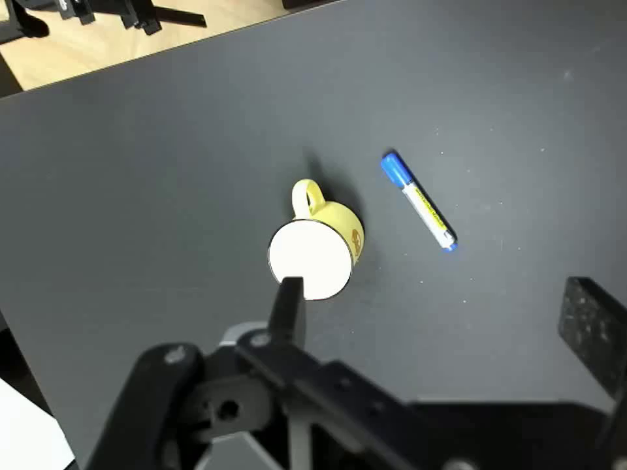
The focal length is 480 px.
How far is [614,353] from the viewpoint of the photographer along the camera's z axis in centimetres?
12.4

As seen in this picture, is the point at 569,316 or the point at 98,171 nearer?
the point at 569,316

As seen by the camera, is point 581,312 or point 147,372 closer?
point 147,372

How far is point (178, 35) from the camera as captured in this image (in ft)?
4.677

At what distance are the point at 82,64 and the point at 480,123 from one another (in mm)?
1448

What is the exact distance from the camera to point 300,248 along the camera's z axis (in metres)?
0.511

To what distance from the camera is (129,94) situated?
604 mm

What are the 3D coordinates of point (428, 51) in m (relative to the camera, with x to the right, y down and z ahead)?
(0.118, -0.188, 0.484)

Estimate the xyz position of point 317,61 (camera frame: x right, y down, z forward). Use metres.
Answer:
(0.005, -0.188, 0.522)

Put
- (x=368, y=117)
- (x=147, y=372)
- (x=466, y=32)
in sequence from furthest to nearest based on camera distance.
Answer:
(x=368, y=117) > (x=466, y=32) > (x=147, y=372)

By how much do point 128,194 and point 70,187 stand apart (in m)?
0.091

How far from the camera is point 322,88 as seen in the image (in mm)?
530

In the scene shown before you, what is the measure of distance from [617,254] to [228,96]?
47.0cm

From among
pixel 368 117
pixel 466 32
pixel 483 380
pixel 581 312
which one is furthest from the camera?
pixel 483 380

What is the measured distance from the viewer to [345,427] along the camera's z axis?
8.1 centimetres

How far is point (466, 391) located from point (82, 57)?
4.950 ft

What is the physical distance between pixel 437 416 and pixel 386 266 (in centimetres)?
50.2

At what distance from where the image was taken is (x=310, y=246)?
50.7cm

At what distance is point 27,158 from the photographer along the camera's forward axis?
685 mm

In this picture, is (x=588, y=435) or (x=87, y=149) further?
(x=87, y=149)

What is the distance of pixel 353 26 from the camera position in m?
0.498

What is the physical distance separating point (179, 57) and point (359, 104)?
0.715 ft

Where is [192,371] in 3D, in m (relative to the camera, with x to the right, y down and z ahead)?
(-0.026, 0.029, 0.105)
